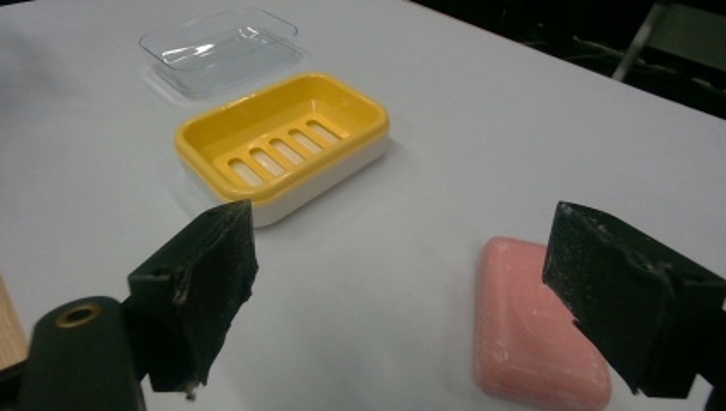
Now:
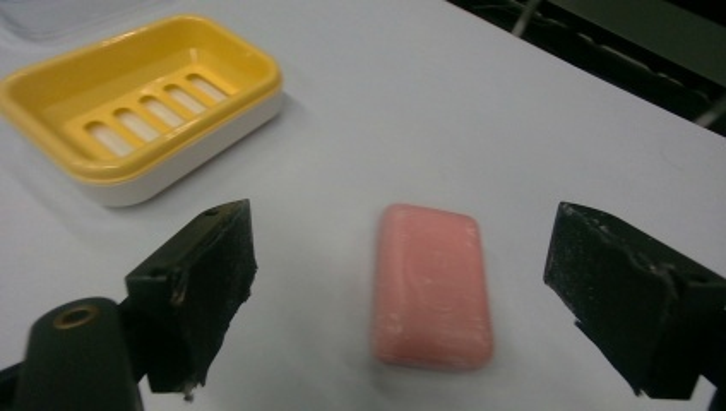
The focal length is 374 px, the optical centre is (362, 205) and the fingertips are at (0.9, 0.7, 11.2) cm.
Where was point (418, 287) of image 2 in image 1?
[524, 317]
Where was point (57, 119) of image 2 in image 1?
[210, 156]
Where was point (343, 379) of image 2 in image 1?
[441, 406]
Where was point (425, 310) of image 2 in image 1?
[532, 341]
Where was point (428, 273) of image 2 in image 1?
[534, 304]
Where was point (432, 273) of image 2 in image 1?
[538, 305]
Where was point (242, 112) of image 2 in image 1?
[352, 152]
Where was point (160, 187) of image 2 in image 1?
[283, 213]
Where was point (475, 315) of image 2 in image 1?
[587, 353]
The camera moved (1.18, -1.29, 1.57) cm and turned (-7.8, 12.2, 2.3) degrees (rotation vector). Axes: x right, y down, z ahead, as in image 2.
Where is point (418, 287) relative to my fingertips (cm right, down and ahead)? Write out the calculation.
Same point in image 1: (524, 317)
Lens distortion: small
Without the rotation = (524, 317) rotated by (7.8, -12.2, -2.3) degrees = (436, 253)
Parallax in y = 253 − 287 = -34 px
Pixels from centre = 253 − 205 = 48 px
Depth = (focal length × move down − pixels from centre × move ahead) ÷ parallax = (374 × (-1.29) − 48 × 1.57) ÷ (-34) = (-482.46 − 75.36) ÷ (-34) = -557.82 ÷ (-34) = 16.4 cm
Right of the camera = (x − centre x) × depth ÷ focal length = (418 − 362) × 16.4 ÷ 374 = 2.5 cm
Down from the camera = (y − centre y) × depth ÷ focal length = (287 − 205) × 16.4 ÷ 374 = 3.6 cm
From the fingertips = (right, down, depth) − fingertips = (2.5, 3.6, 16.4) − (0.9, 0.7, 11.2) = (1.6, 2.9, 5.2) cm
If I closed now, would that point be between the fingertips? no
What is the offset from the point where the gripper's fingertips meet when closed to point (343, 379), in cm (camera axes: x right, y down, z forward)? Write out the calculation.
Same point in image 1: (441, 406)
Lens distortion: small
Without the rotation = (441, 406) rotated by (7.8, -12.2, -2.3) degrees = (364, 339)
Parallax in y = 339 − 379 = -40 px
Pixels from centre = 339 − 205 = 134 px
Depth = (focal length × move down − pixels from centre × move ahead) ÷ parallax = (374 × (-1.29) − 134 × 1.57) ÷ (-40) = (-482.46 − 210.38) ÷ (-40) = -692.84 ÷ (-40) = 17.3 cm
Right of the camera = (x − centre x) × depth ÷ focal length = (343 − 362) × 17.3 ÷ 374 = -0.9 cm
Down from the camera = (y − centre y) × depth ÷ focal length = (379 − 205) × 17.3 ÷ 374 = 8.0 cm
From the fingertips = (right, down, depth) − fingertips = (-0.9, 8.0, 17.3) − (0.9, 0.7, 11.2) = (-1.8, 7.3, 6.1) cm
If I closed now, would that point be between the fingertips? no
